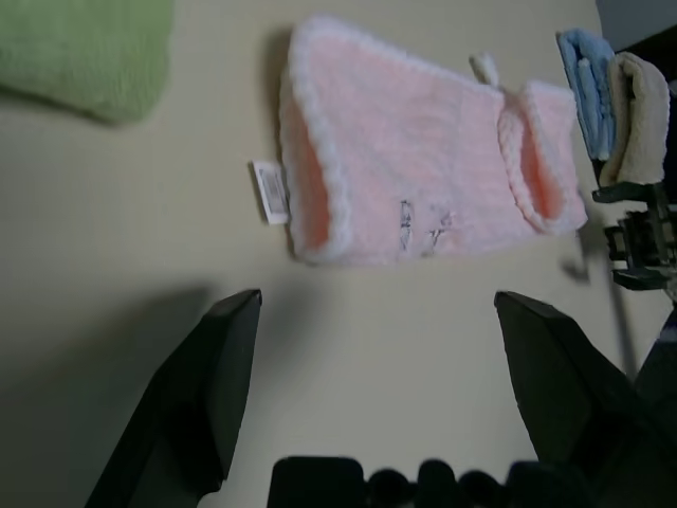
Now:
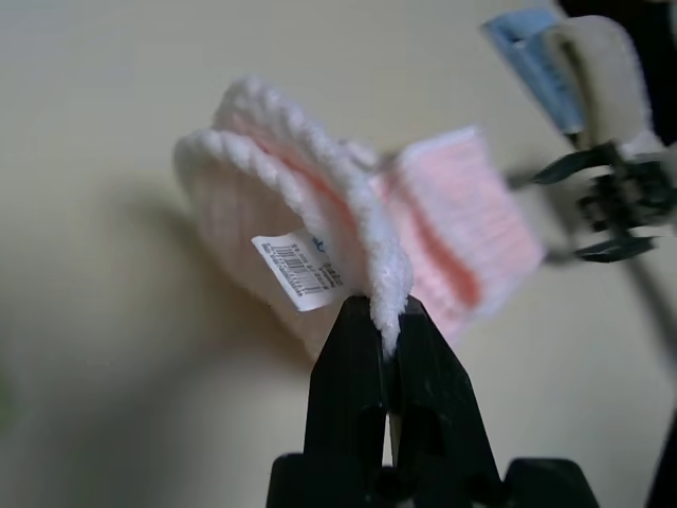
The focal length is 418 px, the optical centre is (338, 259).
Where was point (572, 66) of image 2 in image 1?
[625, 97]
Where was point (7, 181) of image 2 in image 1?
out of view
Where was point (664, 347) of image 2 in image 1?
[623, 365]
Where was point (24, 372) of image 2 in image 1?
[172, 99]
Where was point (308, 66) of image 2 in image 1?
out of view
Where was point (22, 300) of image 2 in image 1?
[181, 30]
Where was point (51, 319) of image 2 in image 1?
[203, 64]
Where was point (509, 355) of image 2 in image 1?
hidden
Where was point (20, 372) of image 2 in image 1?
[169, 97]
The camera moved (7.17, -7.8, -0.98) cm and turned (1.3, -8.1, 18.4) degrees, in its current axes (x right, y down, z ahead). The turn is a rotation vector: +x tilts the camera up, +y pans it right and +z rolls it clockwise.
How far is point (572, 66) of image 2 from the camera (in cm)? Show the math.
In image 1: (625, 97)
Lens distortion: small
Corrected for the turn = (625, 97) rotated by (-1.3, 8.1, -18.4) degrees = (642, -8)
Disparity in y = -8 - 66 = -74 px
Pixels from centre = -8 - 259 = -267 px
Depth = (focal length * move down - pixels from centre * move ahead) / disparity = (418 * (-7.8) - (-267) * (-0.98)) / (-74) = (-3260.4 - 261.66) / (-74) = -3522.06 / (-74) = 47.6 cm
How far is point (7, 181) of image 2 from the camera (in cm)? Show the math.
In image 1: out of view, so can't triangulate
Estimated depth: about 18.5 cm
